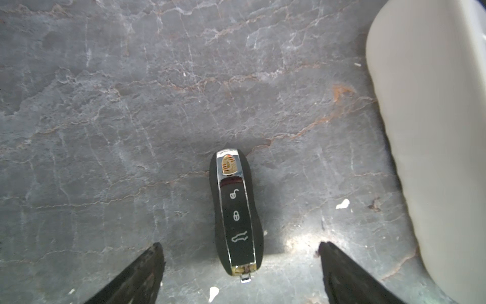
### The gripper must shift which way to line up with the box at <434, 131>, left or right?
Going by the photo, right.

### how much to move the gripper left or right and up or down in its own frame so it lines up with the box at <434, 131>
It's 10.9 cm to the right and 5.5 cm up.

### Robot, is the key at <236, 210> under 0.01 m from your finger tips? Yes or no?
No.

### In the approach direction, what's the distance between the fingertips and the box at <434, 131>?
About 2.9 cm, forward only.

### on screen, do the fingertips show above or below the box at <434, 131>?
In the camera image, the fingertips are below the box at <434, 131>.

